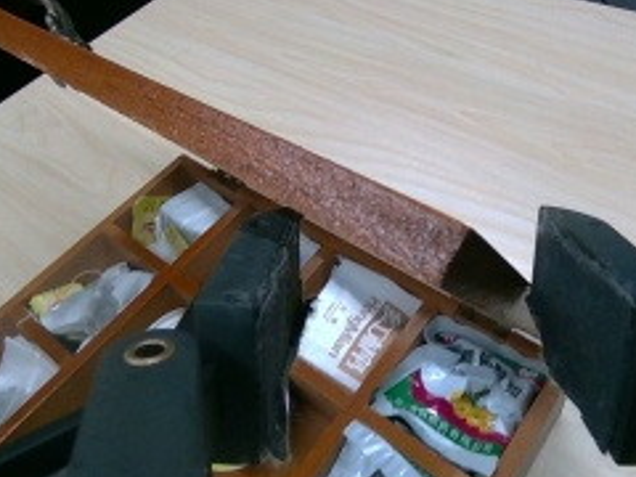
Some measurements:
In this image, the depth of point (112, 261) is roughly 0.348 metres.
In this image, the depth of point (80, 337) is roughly 0.308 metres.
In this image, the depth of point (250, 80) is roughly 0.486 metres.
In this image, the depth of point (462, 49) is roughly 0.453 metres.
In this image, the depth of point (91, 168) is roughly 0.462 metres.
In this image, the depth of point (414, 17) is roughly 0.494 metres.
